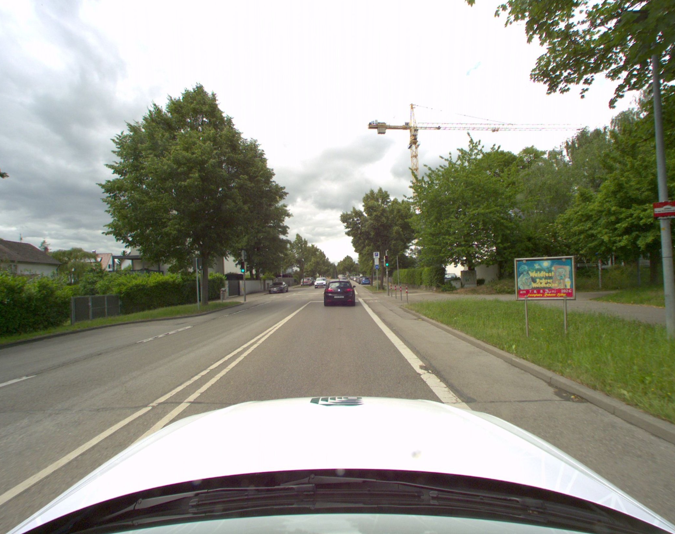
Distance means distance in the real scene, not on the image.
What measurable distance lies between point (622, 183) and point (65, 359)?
2120 cm

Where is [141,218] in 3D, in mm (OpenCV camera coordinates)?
(-9873, -2382, 15742)

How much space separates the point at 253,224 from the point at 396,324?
13.5 metres

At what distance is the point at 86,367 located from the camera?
5.96 metres

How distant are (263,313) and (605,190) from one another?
17878mm

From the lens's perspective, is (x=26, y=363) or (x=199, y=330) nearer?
(x=26, y=363)

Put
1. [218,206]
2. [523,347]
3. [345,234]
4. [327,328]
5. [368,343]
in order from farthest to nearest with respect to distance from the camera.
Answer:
[345,234], [218,206], [327,328], [368,343], [523,347]

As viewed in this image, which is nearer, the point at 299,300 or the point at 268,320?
the point at 268,320

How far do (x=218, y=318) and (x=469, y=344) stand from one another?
10.7 m

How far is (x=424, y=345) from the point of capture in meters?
7.04

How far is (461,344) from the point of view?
702 cm

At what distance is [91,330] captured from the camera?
11590 millimetres

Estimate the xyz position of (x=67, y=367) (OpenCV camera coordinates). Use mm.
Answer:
(-5332, 1963, 6084)

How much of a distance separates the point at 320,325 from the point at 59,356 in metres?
6.75

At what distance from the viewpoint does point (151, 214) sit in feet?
52.4

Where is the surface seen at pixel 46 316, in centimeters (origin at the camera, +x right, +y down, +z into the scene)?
(-1518, 257, 1612)

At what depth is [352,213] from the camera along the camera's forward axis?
33652mm

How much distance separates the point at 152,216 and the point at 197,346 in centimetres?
1136

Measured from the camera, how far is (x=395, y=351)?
6.38m

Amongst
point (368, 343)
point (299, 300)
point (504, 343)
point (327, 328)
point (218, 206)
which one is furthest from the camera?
point (299, 300)

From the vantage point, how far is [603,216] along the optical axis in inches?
607

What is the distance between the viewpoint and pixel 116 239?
52.7ft

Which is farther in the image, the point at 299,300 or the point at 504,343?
the point at 299,300
